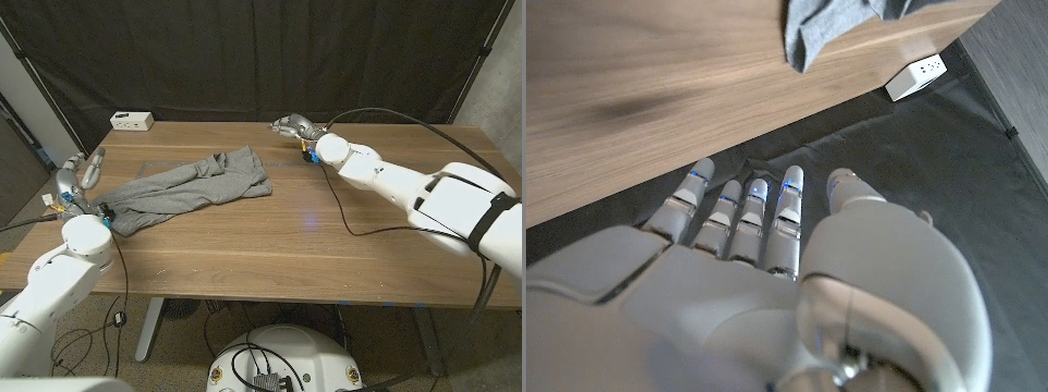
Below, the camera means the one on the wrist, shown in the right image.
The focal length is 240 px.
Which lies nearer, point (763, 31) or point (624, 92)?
point (624, 92)

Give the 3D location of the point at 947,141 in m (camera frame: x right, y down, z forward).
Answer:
(0.402, -0.125, 0.658)

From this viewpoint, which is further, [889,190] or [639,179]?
[889,190]

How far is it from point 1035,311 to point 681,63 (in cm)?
84.3

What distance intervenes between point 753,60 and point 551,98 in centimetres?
15.8

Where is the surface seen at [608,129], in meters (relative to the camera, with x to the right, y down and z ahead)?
(-0.153, -0.053, 0.192)

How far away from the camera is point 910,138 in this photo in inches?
23.74

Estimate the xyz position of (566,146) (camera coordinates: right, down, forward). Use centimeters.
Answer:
(-18.0, -3.7, 18.1)

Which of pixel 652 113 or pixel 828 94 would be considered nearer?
pixel 652 113

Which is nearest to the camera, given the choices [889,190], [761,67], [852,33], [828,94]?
[761,67]

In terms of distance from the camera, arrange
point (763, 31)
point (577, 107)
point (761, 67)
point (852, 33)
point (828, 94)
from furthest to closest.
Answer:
point (828, 94) > point (852, 33) > point (761, 67) > point (763, 31) > point (577, 107)

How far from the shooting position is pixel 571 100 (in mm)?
148

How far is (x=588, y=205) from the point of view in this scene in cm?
28.7

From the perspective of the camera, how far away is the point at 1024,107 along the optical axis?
148.4cm

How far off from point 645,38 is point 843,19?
17.8cm

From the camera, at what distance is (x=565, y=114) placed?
6.12 inches

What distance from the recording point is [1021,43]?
140.0cm

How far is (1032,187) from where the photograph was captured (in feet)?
2.477

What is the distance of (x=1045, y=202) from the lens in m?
0.759

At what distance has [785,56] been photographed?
250 millimetres

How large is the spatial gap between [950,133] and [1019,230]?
11.13 inches

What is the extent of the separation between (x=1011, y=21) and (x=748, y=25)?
1841mm

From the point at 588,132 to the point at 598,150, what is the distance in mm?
31
